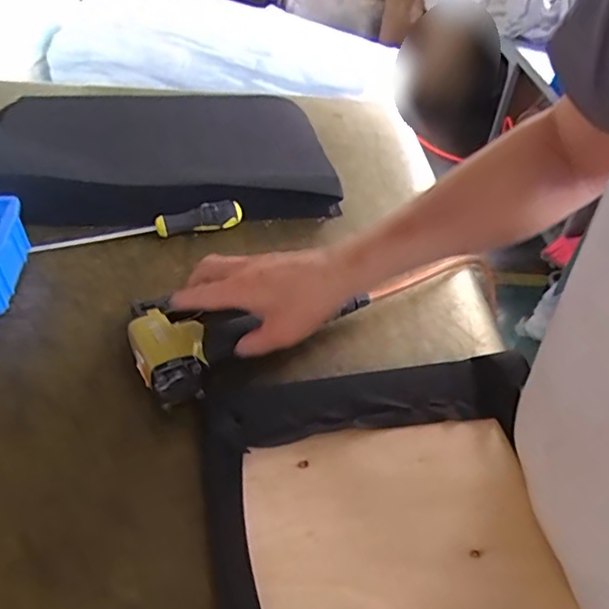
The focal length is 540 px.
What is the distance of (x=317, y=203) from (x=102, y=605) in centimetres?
55.0

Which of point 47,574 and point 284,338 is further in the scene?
point 284,338

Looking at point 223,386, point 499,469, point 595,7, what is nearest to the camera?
point 595,7

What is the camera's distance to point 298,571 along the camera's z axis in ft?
1.185

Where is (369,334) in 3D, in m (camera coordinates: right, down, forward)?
(0.070, 0.035, 0.577)

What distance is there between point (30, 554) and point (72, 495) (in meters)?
0.052

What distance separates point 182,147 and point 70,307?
30.6 cm

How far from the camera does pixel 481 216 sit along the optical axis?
43.9 centimetres

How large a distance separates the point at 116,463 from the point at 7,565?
10.4 centimetres

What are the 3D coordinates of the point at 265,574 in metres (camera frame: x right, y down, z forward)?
(-0.028, 0.190, 0.358)

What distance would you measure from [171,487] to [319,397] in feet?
0.508

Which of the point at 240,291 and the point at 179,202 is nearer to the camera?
the point at 240,291

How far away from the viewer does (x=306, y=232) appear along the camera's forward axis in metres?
0.730

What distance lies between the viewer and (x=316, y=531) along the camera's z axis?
0.387 meters

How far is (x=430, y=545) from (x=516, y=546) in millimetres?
64

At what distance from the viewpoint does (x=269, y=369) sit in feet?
1.670

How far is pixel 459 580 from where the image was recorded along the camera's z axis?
363mm

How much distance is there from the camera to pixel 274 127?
0.859m

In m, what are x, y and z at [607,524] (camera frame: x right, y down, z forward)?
(0.185, 0.134, 0.312)

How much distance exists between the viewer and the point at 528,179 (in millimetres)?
432

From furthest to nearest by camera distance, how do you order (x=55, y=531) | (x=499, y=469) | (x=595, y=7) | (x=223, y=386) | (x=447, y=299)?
(x=447, y=299)
(x=223, y=386)
(x=499, y=469)
(x=55, y=531)
(x=595, y=7)

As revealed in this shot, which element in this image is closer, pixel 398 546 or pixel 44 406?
pixel 398 546

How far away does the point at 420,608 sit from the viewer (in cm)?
34.6
